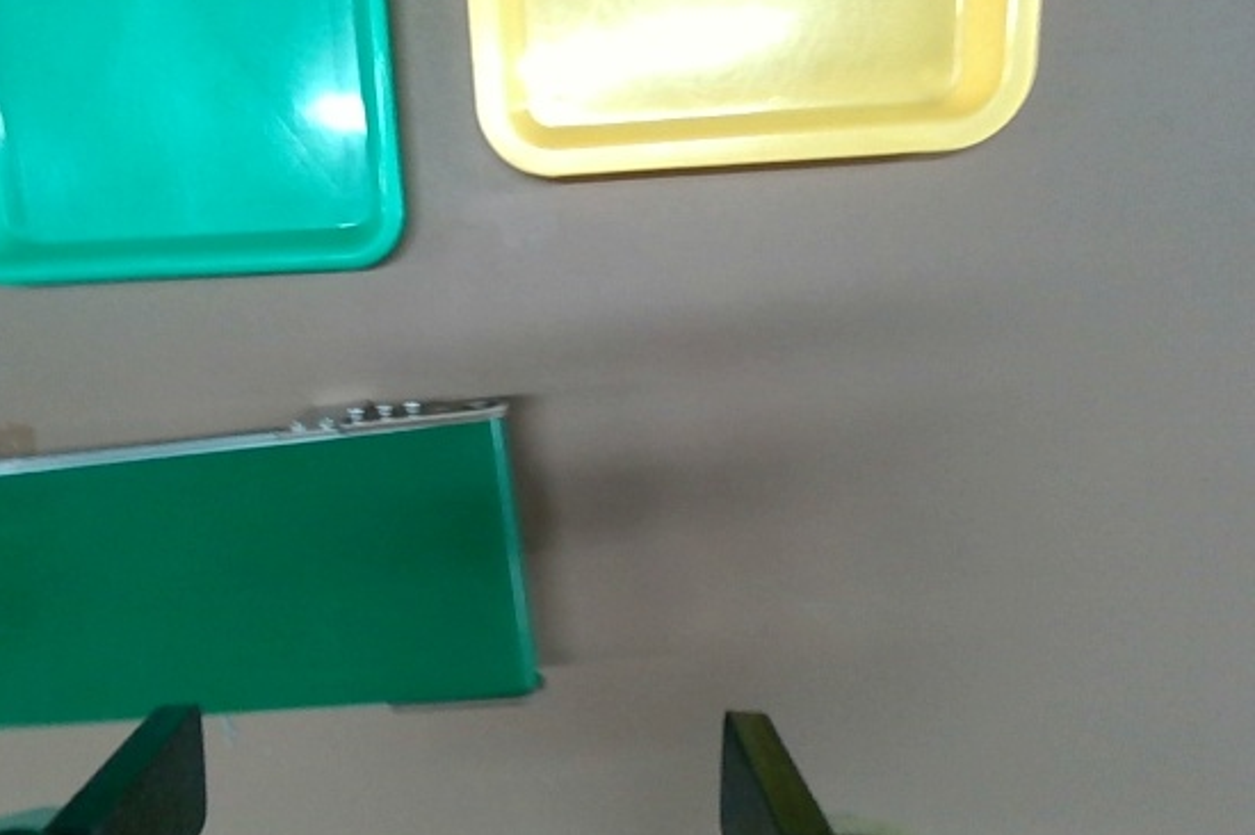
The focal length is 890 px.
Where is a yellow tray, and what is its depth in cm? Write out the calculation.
Location: (678, 14)
Opposite edges: (471, 18), (1037, 18)
Apparent size = 1037 - 471 = 566 px
Actual size ≈ 26.6 cm
Depth = focal length × actual size / apparent size = 890 × 26.6 / 566 = 41.8 cm
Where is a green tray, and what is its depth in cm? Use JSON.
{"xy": [151, 37], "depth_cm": 46.7}
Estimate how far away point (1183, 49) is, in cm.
43.0
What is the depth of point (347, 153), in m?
0.473
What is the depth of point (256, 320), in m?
0.501
